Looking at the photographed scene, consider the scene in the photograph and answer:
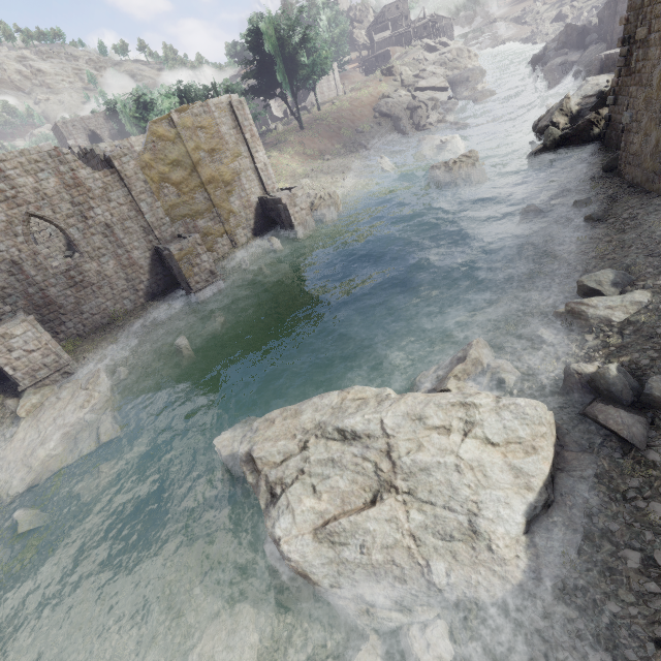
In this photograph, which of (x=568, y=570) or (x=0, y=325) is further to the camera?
(x=0, y=325)

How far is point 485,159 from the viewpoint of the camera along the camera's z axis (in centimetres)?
2836

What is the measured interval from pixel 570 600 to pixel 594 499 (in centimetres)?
188

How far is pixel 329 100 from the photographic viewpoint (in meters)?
58.8

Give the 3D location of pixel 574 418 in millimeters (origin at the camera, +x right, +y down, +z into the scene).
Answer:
(5783, 2091, 7824)

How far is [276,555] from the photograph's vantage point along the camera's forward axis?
7.79 metres

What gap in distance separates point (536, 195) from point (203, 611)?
23325mm

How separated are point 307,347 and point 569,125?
23.8m

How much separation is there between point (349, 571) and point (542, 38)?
358 feet

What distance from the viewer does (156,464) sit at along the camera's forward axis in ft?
42.5

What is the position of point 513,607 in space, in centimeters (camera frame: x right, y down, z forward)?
(328, 496, 591)

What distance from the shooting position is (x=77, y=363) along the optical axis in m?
18.7

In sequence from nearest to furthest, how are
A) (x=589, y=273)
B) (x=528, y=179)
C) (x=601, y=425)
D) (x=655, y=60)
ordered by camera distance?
(x=601, y=425) → (x=589, y=273) → (x=655, y=60) → (x=528, y=179)

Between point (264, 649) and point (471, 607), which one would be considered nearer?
point (471, 607)

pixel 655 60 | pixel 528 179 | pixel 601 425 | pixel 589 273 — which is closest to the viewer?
pixel 601 425

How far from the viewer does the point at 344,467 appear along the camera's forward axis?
7242 mm

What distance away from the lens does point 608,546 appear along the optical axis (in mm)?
5801

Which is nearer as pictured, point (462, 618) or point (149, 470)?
point (462, 618)

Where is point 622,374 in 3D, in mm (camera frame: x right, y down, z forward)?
(6662, 1002, 7547)

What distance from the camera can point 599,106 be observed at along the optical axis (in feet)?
72.2

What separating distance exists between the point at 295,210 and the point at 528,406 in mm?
22747

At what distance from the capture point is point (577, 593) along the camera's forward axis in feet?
18.2

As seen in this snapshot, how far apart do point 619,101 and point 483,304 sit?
47.3 ft
